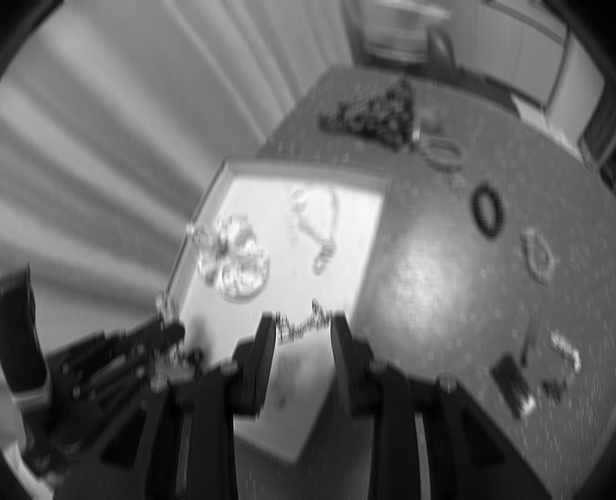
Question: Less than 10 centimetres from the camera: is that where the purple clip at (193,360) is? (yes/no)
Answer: No

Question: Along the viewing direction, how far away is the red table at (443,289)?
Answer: Approximately 20 centimetres

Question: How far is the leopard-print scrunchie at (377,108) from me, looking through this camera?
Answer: Approximately 24 centimetres

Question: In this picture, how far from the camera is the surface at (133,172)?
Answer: Approximately 35 centimetres

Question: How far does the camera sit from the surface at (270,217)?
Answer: Approximately 27 centimetres

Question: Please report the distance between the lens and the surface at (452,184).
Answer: Approximately 22 centimetres

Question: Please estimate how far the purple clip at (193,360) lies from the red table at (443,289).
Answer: Approximately 27 centimetres

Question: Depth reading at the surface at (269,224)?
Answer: Approximately 27 centimetres

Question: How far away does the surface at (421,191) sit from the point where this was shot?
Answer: Approximately 23 centimetres

